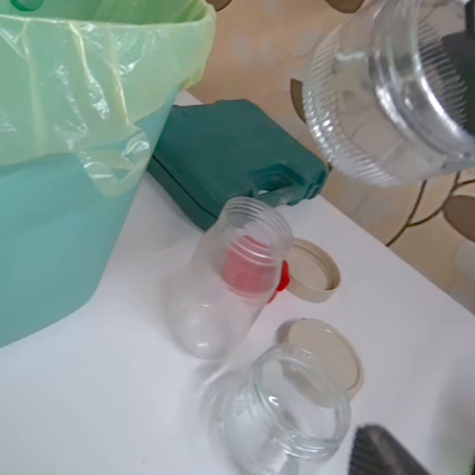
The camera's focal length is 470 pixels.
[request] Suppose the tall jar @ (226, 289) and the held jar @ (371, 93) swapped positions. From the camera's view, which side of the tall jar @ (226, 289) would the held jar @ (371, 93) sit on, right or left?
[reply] left
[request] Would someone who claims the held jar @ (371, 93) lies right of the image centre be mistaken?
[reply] no
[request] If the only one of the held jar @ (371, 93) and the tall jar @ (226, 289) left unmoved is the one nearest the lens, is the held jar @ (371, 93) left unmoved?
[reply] yes
